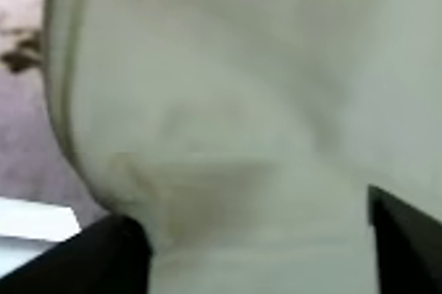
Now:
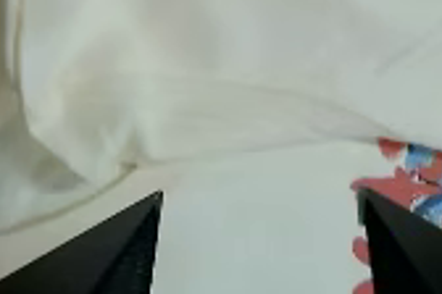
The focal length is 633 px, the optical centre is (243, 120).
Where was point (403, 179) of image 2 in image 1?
out of view
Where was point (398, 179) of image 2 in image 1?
out of view
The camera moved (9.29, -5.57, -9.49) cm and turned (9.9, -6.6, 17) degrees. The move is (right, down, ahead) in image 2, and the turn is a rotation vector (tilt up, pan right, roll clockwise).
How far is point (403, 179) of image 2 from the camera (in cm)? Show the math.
Same point in image 1: out of view, so can't triangulate
Depth by eye ≈ 35.1 cm
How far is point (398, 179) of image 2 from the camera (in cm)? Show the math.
Same point in image 1: out of view, so can't triangulate
Depth by eye ≈ 35.0 cm
